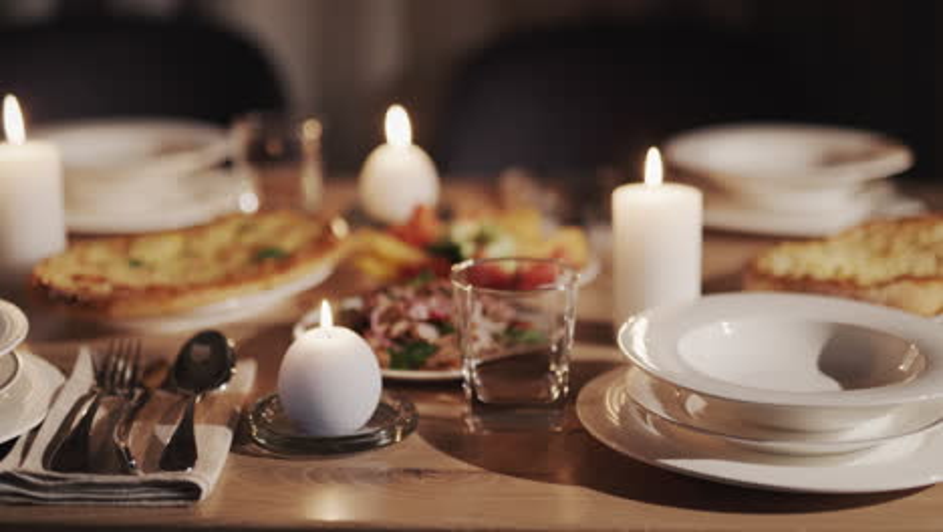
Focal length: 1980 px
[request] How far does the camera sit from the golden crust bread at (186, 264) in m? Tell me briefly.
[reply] The golden crust bread at (186, 264) sits about 1.59 metres away.
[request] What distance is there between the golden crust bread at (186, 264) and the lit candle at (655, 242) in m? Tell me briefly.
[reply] 0.38 metres
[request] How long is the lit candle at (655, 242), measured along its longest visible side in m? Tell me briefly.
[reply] close to 0.12 metres
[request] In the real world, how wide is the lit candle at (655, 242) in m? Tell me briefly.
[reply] Approximately 0.07 metres.
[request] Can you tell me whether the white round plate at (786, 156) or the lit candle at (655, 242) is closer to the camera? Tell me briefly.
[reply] The lit candle, I think.
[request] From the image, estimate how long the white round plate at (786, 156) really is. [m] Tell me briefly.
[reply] Best guess, 0.24 metres.
